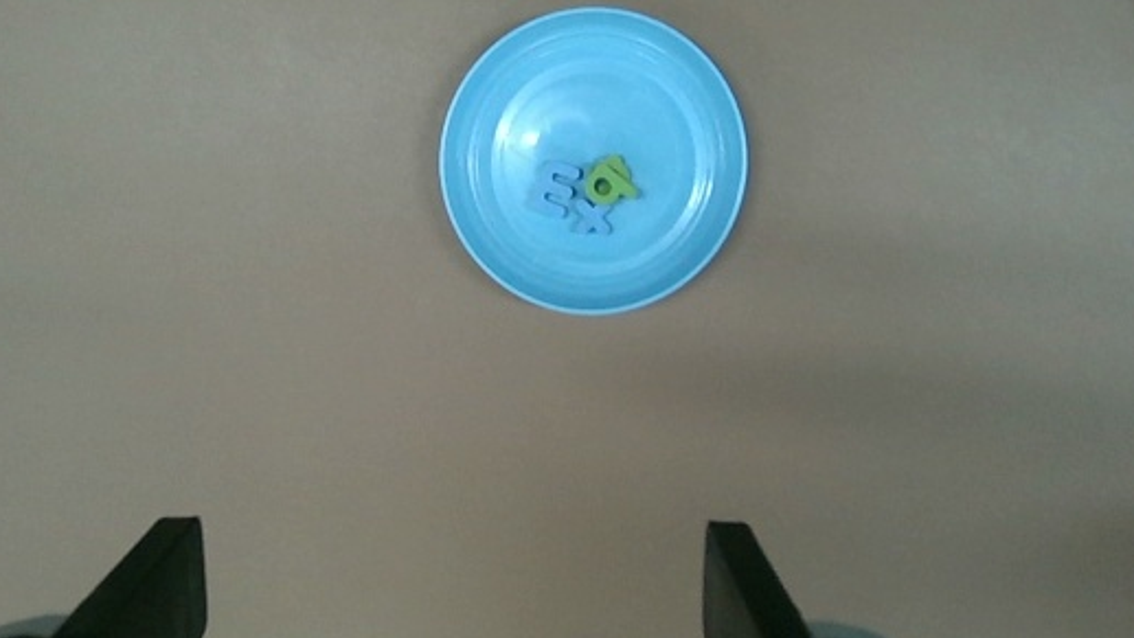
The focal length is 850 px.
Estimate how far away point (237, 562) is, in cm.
62.9
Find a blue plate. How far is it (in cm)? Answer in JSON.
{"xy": [595, 145], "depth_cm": 57.2}
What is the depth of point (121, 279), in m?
0.613
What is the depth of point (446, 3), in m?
0.576
